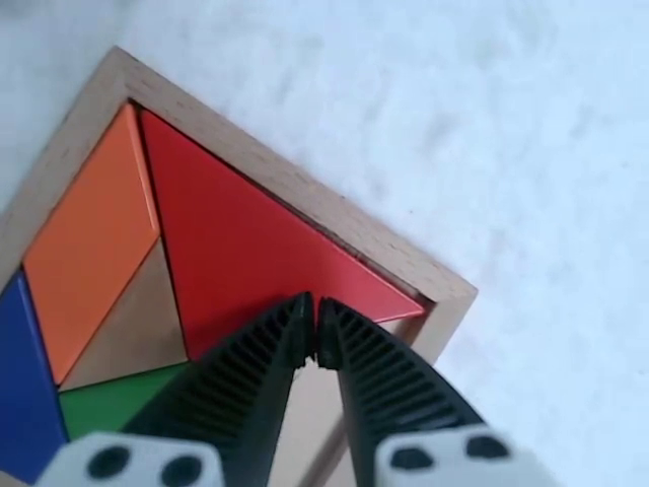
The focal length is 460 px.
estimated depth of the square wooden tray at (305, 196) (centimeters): 13.2
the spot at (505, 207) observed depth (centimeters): 14.9
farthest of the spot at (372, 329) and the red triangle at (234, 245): red triangle at (234, 245)
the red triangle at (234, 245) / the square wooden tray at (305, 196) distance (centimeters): 2.5
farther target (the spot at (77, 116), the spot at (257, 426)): spot at (77, 116)
